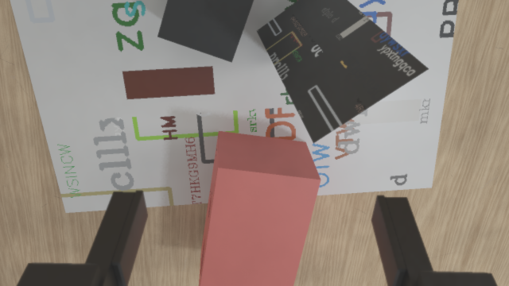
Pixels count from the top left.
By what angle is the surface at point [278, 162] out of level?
Approximately 90 deg
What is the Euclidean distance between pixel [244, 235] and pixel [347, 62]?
Approximately 6 inches
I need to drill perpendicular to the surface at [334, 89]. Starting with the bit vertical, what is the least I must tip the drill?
Approximately 79 deg
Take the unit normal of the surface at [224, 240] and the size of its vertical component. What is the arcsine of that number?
Approximately 90 deg
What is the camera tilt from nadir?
Approximately 25 deg
